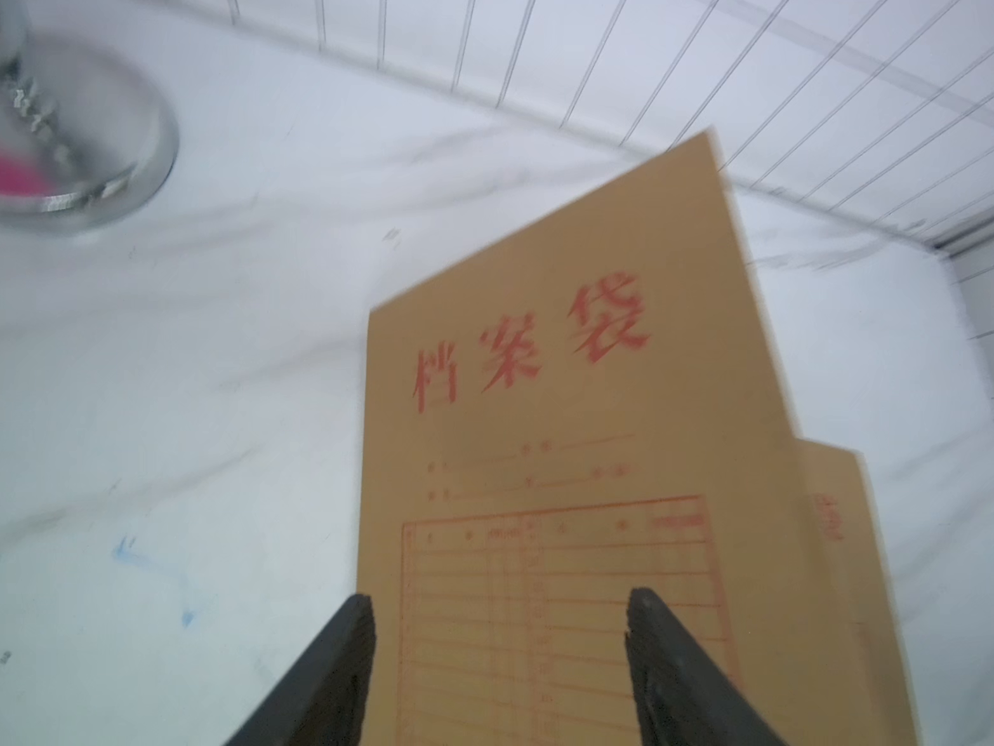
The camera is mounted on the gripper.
Q: is the brown kraft-paper file bag at (583,461) on the gripper's right side
Options: Yes | No
A: Yes
Q: How much does the wrist need to advance for the fingertips to be even with the brown kraft-paper file bag at (583,461)?
Options: 16cm | 9cm
A: 9cm
